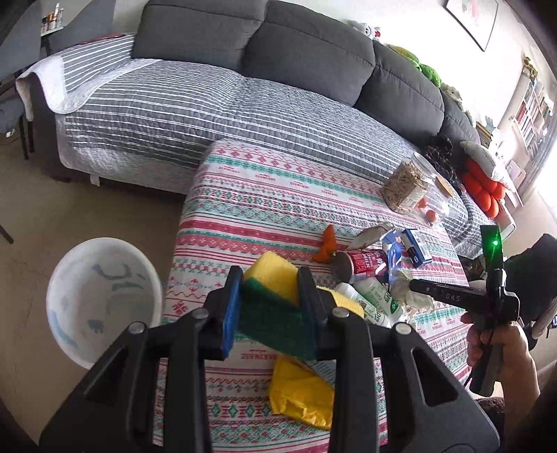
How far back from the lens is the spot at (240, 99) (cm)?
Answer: Approx. 55.1 cm.
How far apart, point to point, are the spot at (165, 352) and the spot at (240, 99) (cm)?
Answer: Approx. 63.1 cm.
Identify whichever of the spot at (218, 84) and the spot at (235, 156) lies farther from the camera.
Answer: The spot at (218, 84).
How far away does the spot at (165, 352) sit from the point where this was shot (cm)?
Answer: Approx. 6.2 cm.
